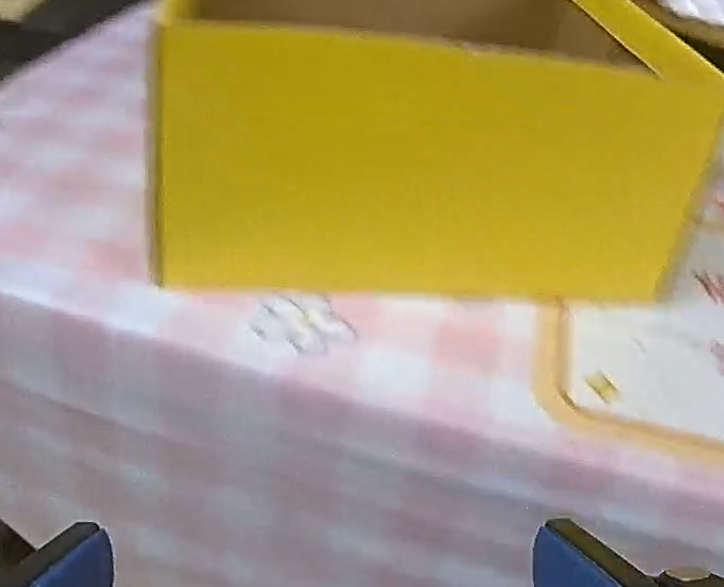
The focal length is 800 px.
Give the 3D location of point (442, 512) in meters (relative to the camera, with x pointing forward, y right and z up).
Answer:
(0.310, 0.033, -0.087)

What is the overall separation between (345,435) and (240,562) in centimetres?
10.9

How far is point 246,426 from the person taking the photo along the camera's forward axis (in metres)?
0.315

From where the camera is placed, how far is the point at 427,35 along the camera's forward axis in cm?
48.8

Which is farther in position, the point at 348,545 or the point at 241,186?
the point at 348,545

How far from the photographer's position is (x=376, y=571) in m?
0.341

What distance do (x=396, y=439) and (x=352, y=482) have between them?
1.24 inches

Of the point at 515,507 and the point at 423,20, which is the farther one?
the point at 423,20

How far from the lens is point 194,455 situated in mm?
331

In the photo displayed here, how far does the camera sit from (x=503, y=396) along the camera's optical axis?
0.308m

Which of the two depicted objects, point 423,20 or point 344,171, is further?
point 423,20

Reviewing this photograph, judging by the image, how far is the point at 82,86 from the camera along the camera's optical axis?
49.1cm

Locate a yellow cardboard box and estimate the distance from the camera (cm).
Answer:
(418, 160), 30.6 cm

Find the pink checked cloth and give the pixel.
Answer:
(67,351)

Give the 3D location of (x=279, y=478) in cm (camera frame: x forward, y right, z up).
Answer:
(32.5, -3.4, -7.7)

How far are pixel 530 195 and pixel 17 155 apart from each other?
274 millimetres

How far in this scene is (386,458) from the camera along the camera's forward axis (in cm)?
30.4

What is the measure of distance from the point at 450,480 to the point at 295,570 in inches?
4.02

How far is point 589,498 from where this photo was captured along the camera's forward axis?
0.952ft
